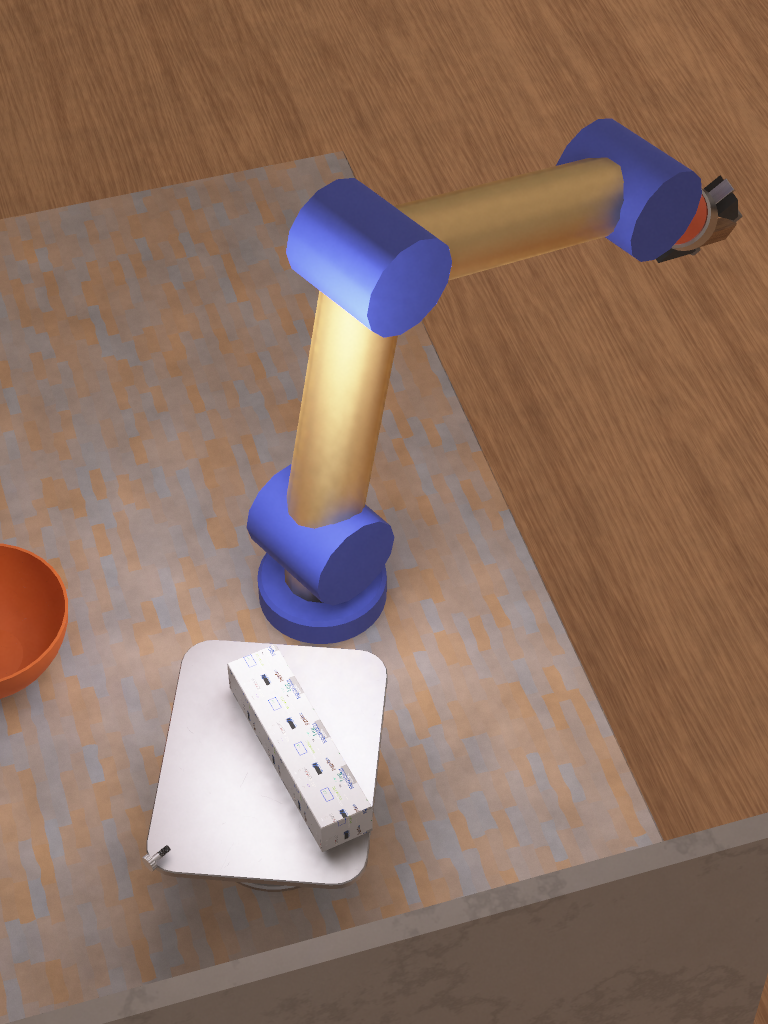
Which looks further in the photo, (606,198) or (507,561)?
(507,561)

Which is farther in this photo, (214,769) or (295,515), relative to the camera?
(295,515)

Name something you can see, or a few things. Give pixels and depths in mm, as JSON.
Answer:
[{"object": "bolt", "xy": [155, 858], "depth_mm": 1660}]

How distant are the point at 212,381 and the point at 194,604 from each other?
0.309m

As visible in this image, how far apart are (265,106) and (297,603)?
2.135 m

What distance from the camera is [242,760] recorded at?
5.689 ft

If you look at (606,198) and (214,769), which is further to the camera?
(606,198)

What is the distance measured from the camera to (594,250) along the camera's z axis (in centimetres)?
362.2

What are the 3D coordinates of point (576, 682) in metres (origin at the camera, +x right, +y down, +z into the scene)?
(0.185, 0.163, 1.934)

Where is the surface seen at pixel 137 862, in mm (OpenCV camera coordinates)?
(-221, 314, 1805)

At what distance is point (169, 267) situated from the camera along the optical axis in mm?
2320

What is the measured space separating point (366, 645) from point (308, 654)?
0.537 feet

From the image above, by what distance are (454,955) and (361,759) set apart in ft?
0.975

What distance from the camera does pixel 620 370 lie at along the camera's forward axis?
3.423 m

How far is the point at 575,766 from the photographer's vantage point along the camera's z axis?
6.138ft

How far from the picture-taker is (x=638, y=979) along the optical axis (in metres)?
1.591

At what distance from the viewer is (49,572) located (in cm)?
193.8

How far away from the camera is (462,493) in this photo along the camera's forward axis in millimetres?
2092
